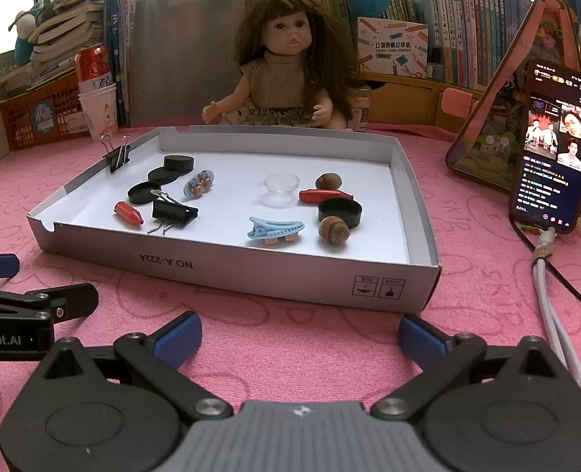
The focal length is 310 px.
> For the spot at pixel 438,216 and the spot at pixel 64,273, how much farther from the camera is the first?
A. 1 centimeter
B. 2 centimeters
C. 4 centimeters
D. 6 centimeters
D
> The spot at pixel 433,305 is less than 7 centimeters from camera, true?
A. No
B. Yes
A
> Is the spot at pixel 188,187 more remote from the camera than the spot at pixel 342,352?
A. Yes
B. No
A
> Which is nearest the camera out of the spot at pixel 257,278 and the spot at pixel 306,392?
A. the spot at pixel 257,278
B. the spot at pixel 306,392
B
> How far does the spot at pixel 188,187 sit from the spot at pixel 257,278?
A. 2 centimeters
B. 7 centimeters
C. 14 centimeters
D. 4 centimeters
C
